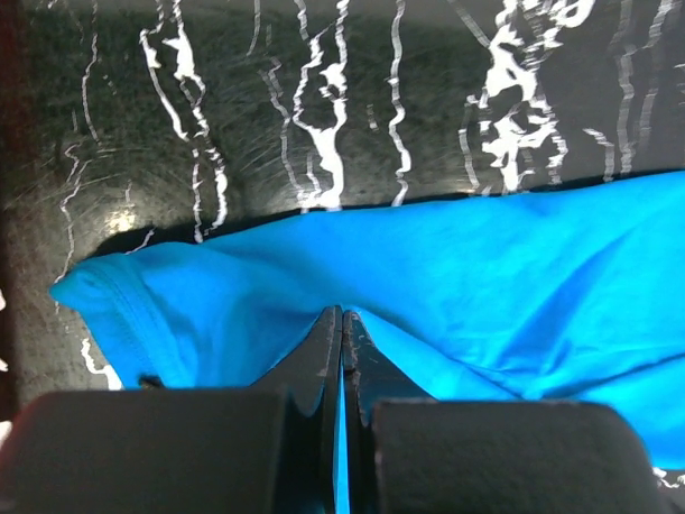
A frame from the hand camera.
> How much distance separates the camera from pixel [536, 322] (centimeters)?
About 25.5 cm
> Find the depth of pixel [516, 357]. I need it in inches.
About 10.1 in
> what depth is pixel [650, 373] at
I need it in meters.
About 0.303 m
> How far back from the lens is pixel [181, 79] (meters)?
About 0.186 m
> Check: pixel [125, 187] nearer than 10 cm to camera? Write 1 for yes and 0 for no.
0
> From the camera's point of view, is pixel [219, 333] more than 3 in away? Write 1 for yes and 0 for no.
1
